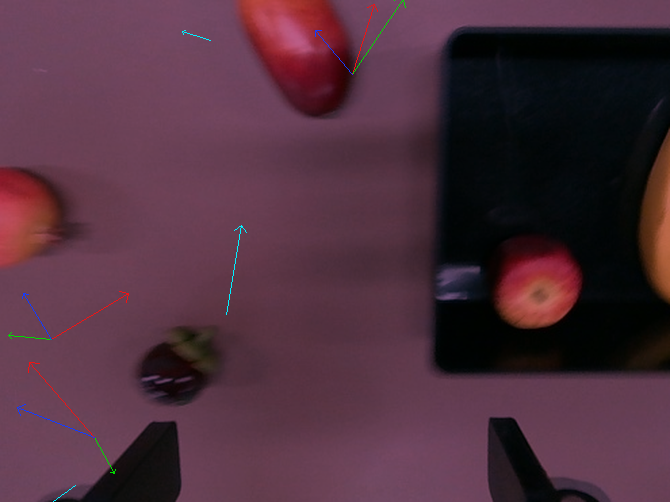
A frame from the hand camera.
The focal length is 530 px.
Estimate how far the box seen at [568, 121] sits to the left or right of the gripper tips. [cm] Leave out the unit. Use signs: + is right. 16.9
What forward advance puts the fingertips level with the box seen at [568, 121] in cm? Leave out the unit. 26.6
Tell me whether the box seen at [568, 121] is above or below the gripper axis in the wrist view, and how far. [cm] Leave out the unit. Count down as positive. -12.9
